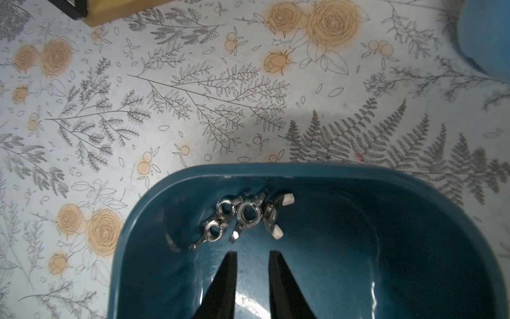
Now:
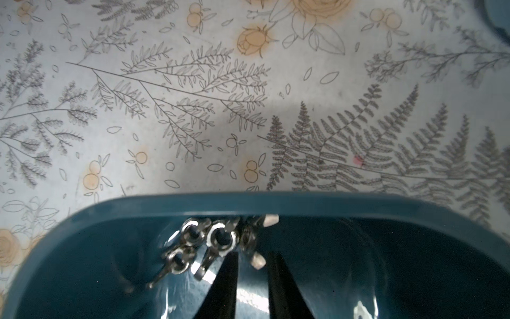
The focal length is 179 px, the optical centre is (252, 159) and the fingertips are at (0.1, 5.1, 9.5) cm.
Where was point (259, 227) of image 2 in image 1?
[279, 205]
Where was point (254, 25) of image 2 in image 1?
[277, 50]
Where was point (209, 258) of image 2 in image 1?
[239, 228]
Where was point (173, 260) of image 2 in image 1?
[209, 230]
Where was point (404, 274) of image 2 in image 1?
[391, 242]
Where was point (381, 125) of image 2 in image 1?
[376, 129]
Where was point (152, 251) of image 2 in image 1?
[192, 224]
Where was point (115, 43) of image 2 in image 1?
[168, 61]
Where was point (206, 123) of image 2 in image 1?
[237, 124]
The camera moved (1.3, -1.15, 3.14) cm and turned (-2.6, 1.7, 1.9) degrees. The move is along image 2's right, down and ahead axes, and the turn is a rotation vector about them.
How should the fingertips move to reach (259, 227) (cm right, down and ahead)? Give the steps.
In image 1: (279, 205)
Lens distortion: small
Corrected for the turn = (279, 205) rotated by (2.6, -1.7, -1.9) degrees = (275, 195)
Parallax in y = 195 − 227 = -32 px
Pixels from centre = 195 − 159 = 36 px
Depth = (focal length × move down − pixels from centre × move ahead) / parallax = (179 × (-1.15) − 36 × 3.14) / (-32) = (-205.85 − 113.04) / (-32) = -318.89 / (-32) = 10.0 cm
Right of the camera ≈ 0.4 cm
Down from the camera ≈ 3.5 cm
From the fingertips = (right, down, depth) − fingertips = (0.4, 3.5, 10.0) − (0.1, 5.1, 9.5) = (0.3, -1.6, 0.5) cm
Between the fingers? maybe
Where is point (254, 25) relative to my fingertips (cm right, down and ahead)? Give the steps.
In image 1: (277, 50)
Lens distortion: small, but non-square pixels can throw off triangulation
Estimated depth ≈ 12.1 cm
Right of the camera ≈ 0.1 cm
Down from the camera ≈ -8.4 cm
From the fingertips = (right, down, depth) − fingertips = (0.1, -8.4, 12.1) − (0.1, 5.1, 9.5) = (0.0, -13.5, 2.6) cm
Between the fingers? no
